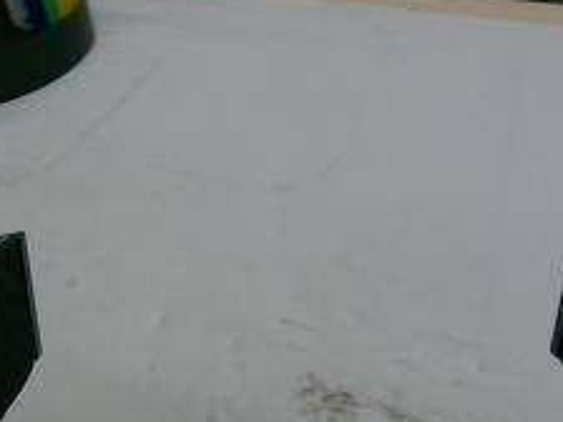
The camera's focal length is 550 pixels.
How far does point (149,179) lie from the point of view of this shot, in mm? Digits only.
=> 251
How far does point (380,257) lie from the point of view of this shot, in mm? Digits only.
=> 215
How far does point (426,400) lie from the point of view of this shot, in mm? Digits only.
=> 171
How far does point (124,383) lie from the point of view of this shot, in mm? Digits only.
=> 175
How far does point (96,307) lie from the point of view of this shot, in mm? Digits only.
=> 197
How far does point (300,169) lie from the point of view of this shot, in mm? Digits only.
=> 255
